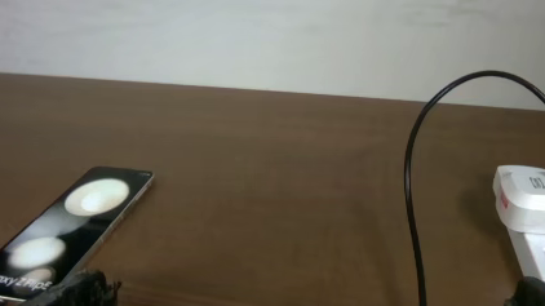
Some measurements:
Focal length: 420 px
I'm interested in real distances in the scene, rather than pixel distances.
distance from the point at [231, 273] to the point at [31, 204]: 22 cm
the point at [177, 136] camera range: 53 cm
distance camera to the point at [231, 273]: 33 cm
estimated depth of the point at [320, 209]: 39 cm
